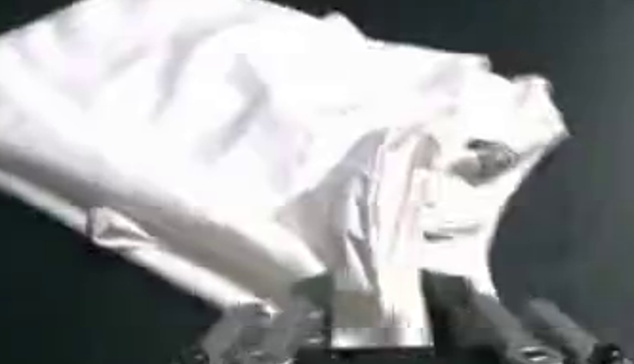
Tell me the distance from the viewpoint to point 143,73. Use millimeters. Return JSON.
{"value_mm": 340}
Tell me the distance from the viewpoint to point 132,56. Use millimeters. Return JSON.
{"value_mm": 354}
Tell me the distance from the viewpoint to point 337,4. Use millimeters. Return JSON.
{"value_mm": 509}
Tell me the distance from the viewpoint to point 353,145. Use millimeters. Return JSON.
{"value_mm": 293}
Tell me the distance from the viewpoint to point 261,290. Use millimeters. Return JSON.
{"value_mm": 249}
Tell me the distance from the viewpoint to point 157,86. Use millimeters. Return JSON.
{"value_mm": 332}
